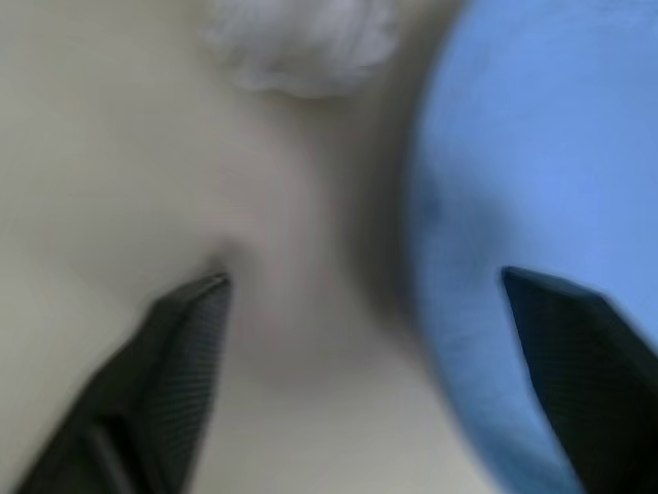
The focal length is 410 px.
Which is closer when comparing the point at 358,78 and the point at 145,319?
the point at 145,319

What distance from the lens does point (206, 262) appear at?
4.17 inches

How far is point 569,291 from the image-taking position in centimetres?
7.7

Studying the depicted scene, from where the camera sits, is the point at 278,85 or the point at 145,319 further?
the point at 278,85

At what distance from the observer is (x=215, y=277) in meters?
0.090

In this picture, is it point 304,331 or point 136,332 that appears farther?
point 304,331

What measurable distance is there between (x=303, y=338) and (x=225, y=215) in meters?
0.040

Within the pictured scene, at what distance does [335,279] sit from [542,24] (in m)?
0.110

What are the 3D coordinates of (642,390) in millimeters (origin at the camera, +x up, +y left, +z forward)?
(-22, -48, 60)

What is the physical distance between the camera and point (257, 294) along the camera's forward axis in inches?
4.32

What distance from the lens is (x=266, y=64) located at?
0.106 metres

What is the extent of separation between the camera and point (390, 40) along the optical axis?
0.117m

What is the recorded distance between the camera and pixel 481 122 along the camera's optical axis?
121 millimetres

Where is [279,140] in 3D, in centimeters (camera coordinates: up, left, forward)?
(2.9, 1.2, 11.2)

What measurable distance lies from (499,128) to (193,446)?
0.389 ft

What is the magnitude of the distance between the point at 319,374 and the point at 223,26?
95 millimetres

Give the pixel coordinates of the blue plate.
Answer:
[535, 258]

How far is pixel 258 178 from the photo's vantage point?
111 millimetres
